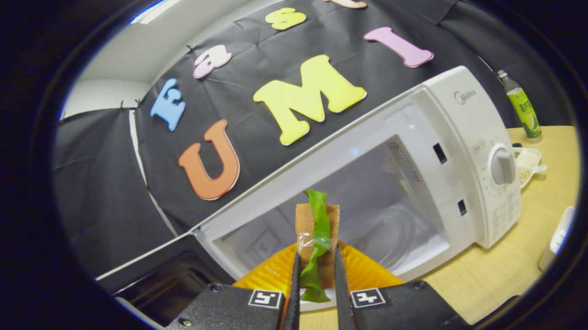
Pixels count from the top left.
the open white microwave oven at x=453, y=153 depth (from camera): 12.2 centimetres
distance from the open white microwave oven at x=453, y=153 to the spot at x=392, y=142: 7.0 centimetres
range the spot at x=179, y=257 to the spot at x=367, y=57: 79.0 centimetres
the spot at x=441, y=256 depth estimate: 14.4 centimetres
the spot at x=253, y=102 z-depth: 62.9 centimetres
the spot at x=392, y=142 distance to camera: 16.7 centimetres
